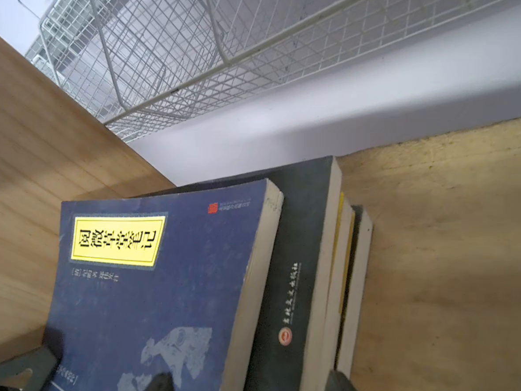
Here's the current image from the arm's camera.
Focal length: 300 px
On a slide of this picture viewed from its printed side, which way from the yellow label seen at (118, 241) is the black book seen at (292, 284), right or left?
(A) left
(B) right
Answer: B
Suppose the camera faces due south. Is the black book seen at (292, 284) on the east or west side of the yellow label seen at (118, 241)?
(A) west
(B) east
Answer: A
